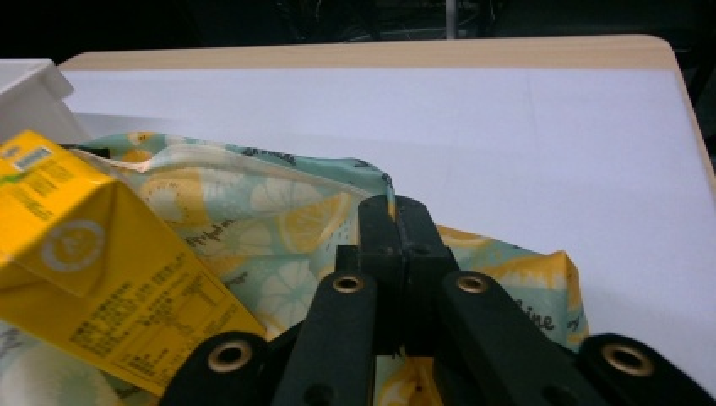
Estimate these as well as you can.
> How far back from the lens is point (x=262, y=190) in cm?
About 15.2 centimeters from the camera.
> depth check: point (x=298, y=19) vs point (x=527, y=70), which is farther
I think point (x=298, y=19).
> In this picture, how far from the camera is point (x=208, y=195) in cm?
Somewhere near 15.2 centimeters.
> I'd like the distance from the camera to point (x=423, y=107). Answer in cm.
Roughly 27.8 centimeters.
